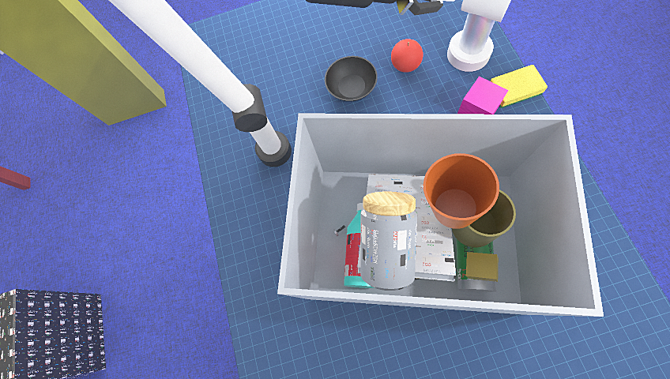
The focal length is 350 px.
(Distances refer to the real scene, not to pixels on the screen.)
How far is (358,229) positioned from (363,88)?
337 millimetres

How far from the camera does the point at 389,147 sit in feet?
1.97

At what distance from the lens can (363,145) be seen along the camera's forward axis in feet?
1.98

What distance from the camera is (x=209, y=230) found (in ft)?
4.68

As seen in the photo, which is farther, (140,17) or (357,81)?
(357,81)

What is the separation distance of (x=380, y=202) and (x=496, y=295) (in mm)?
337

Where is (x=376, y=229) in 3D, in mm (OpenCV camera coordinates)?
(51, 49, 437)

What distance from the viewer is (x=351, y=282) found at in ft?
1.97

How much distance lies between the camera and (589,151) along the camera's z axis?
1.36m

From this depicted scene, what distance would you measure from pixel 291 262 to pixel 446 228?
0.815ft

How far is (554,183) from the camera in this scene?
0.51m

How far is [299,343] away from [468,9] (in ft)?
2.21

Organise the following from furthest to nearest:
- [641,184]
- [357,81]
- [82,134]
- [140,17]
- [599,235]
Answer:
1. [82,134]
2. [641,184]
3. [357,81]
4. [599,235]
5. [140,17]

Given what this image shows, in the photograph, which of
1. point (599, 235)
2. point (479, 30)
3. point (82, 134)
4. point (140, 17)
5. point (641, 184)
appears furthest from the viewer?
point (82, 134)

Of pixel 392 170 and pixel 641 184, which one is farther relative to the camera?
pixel 641 184

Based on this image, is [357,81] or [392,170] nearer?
[392,170]

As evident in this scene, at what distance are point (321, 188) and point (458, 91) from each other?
14.22 inches

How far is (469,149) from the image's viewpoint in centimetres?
58.8

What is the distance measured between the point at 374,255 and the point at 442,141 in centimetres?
23.5

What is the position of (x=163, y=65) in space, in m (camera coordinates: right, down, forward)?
(-0.839, -0.607, 1.732)

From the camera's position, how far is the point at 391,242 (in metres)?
0.43

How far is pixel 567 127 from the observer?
478 mm

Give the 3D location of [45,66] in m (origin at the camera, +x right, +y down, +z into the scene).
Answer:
(-1.039, -0.441, 1.274)
